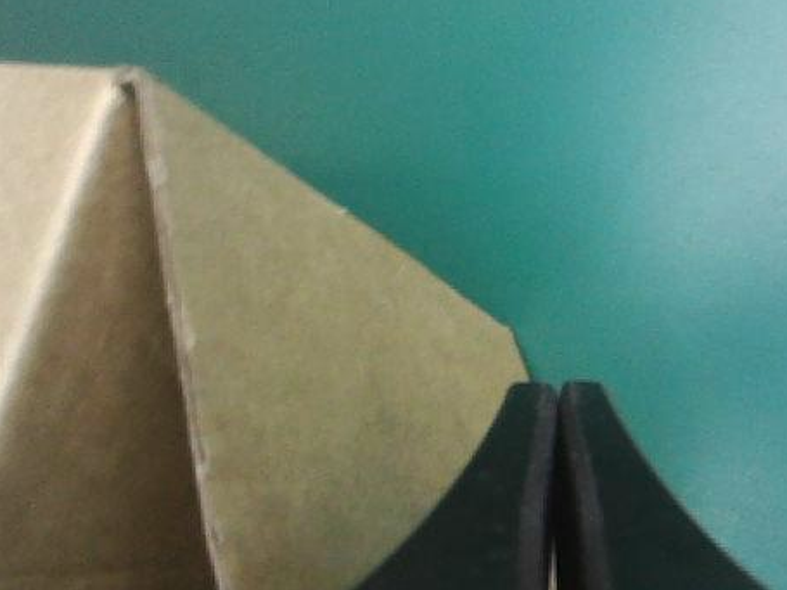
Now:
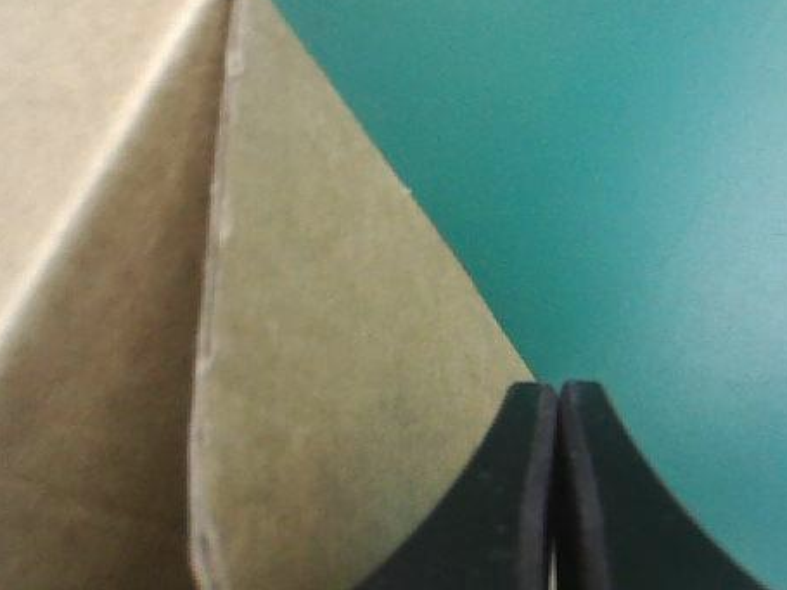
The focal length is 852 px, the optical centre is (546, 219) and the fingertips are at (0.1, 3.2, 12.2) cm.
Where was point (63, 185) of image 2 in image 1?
[7, 316]
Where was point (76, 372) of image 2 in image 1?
[53, 474]
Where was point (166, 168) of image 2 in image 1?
[102, 273]
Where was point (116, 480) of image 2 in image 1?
[109, 546]
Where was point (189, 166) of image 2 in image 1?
[124, 263]
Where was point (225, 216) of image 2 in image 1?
[186, 326]
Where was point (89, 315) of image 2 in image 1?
[54, 422]
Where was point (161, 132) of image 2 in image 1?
[91, 243]
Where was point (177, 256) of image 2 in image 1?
[127, 344]
